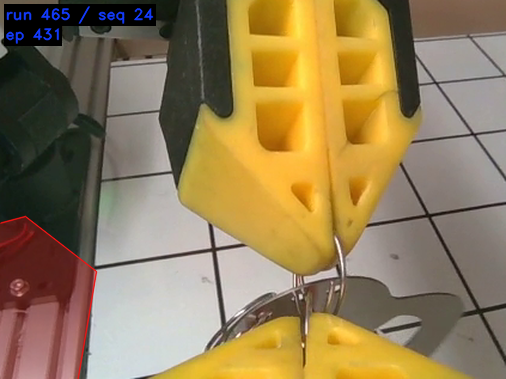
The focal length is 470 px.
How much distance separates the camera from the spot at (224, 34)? I'd say 91 mm.
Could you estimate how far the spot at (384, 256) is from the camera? Maybe 404 mm.
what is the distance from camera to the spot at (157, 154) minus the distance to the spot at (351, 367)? The gap is 423 mm.
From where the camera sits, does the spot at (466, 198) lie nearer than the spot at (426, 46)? yes
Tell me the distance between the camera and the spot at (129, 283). About 394 mm from the camera.
